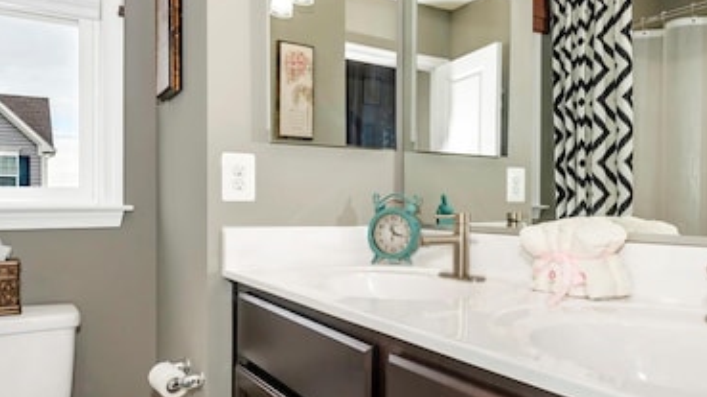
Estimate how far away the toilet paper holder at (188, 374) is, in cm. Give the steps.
Edge pixels: (167, 380), (205, 380)
True size ≈ 10.1 cm
Size in pixels = 205 - 167 = 38 px
Focal length ≈ 590 px
Distance = focal length × true size / size in pixels = 590 × 10.1 / 38 = 156.8 cm
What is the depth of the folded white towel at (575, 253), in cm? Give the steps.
Edge pixels: (518, 239), (627, 239)
True size ≈ 20.7 cm
Size in pixels = 627 - 518 = 109 px
Distance = focal length × true size / size in pixels = 590 × 20.7 / 109 = 112.0 cm
